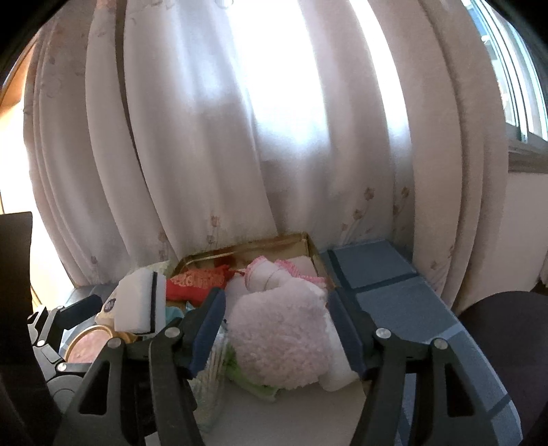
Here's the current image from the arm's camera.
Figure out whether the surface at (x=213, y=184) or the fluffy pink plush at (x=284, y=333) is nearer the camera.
The fluffy pink plush at (x=284, y=333)
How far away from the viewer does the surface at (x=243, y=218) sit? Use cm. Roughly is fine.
31 centimeters
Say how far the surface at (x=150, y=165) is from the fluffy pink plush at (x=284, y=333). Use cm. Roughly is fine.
30 centimeters
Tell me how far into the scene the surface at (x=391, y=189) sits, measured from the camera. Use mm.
287 millimeters
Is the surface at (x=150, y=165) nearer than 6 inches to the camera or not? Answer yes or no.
No
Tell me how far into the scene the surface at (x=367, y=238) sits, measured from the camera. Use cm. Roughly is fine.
33 centimeters
